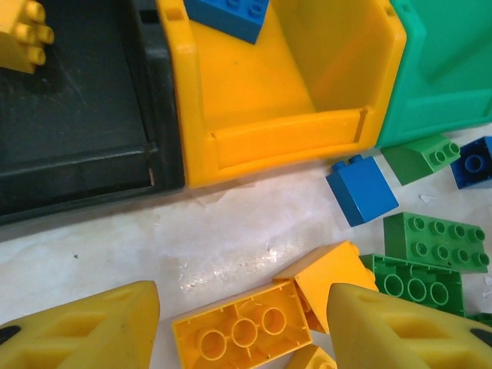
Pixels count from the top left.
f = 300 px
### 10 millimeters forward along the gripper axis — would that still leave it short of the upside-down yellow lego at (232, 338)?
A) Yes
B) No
A

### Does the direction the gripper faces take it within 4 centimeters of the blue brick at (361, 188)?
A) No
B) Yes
A

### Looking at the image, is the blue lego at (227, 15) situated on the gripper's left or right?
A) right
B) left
B

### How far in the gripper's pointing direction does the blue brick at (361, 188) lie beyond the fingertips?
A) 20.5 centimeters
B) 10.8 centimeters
B

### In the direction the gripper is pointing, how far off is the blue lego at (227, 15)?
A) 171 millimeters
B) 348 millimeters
A

